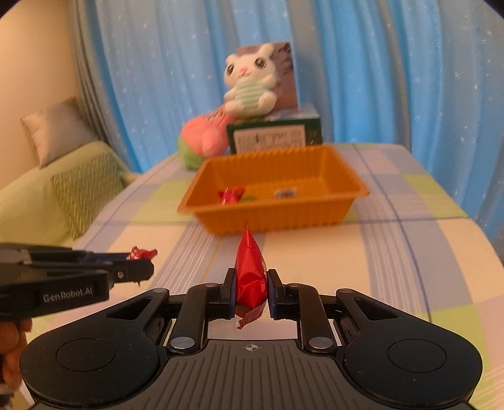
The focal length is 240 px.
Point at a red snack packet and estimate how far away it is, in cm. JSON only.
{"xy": [249, 265], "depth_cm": 13.0}
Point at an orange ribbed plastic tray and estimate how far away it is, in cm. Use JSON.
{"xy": [328, 187], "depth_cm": 44.5}
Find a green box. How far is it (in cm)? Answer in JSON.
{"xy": [294, 127], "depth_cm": 46.3}
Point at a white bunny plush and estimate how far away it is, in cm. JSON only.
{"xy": [251, 74], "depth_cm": 45.3}
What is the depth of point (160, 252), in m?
0.372
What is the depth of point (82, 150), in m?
1.118
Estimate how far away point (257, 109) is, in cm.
47.9
